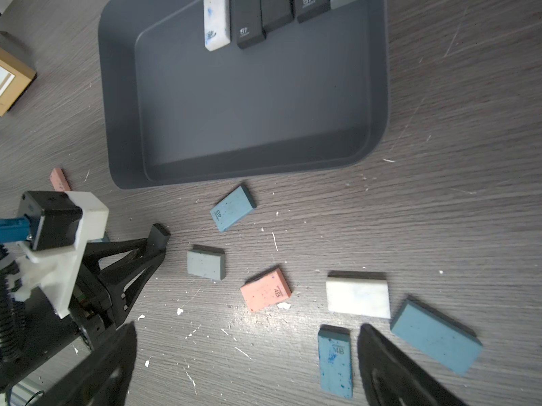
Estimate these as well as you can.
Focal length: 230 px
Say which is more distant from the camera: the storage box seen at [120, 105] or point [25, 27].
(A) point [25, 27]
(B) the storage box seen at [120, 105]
(A) point [25, 27]

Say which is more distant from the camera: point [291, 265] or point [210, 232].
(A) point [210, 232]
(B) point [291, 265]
(A) point [210, 232]

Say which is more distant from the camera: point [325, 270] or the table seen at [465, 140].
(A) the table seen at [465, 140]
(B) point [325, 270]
(B) point [325, 270]

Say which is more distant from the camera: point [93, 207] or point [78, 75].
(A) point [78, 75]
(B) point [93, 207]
(A) point [78, 75]

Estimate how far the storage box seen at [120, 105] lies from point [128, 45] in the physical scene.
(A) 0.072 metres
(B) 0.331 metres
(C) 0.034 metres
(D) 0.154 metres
(A) 0.072 metres

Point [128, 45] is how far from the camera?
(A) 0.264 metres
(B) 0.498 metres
(A) 0.264 metres

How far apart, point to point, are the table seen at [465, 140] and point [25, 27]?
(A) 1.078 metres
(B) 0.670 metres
(B) 0.670 metres

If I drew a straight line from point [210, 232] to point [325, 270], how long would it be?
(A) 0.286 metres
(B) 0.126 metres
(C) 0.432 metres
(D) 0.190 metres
(B) 0.126 metres

